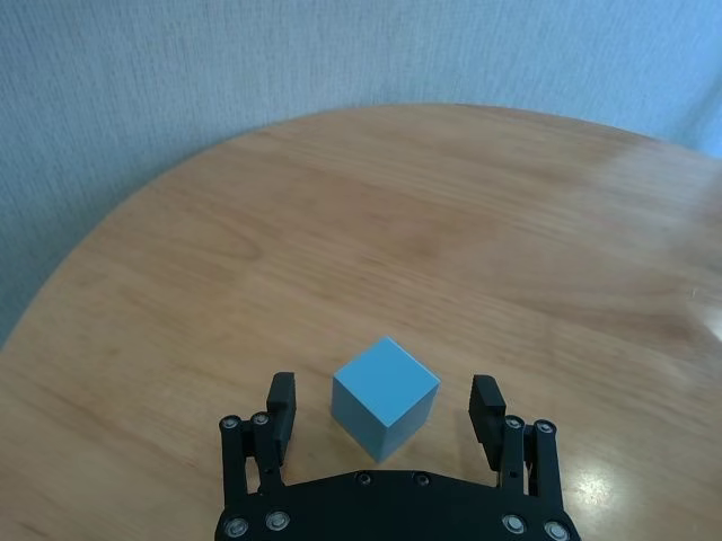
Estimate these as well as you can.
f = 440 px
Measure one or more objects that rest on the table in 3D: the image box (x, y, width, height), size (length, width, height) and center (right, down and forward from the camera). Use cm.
1. blue cube: [332, 337, 108, 125]; [3.2, 3.1, 3.1]; [0.9, 5.4, 17.9] cm

